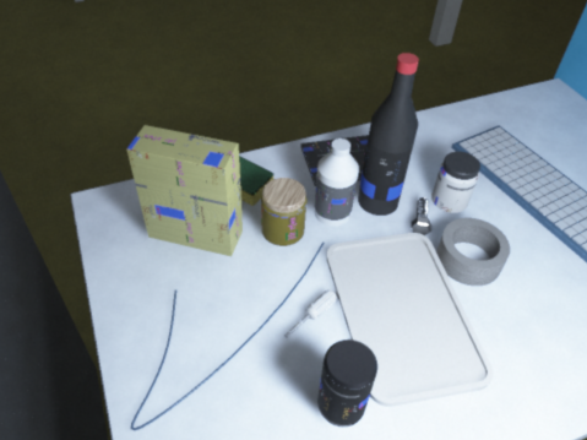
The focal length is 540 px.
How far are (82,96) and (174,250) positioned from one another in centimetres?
163.5

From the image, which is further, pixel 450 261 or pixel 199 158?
pixel 450 261

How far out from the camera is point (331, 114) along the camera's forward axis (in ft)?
7.396

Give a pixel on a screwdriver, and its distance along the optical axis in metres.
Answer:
(316, 308), 0.835 metres

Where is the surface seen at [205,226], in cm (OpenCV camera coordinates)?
(-14.3, 1.0, 87.7)

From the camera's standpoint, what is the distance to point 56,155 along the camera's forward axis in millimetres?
2034

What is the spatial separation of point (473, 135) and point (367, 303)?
488 mm

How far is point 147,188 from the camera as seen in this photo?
0.845 m

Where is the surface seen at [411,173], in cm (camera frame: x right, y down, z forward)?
(23.1, -9.2, 107.5)

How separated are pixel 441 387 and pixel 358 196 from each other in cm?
37.6

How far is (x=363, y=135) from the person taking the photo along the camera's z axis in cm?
114.9

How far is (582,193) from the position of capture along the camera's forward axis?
3.376 feet

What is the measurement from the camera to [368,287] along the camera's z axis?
0.886m

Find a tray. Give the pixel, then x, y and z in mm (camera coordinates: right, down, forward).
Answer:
[407, 319], at (175, 153, 849)

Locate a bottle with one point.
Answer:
[336,185]

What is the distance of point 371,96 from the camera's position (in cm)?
235.0

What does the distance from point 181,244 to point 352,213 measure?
31.0cm

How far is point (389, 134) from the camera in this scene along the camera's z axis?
33.79 inches
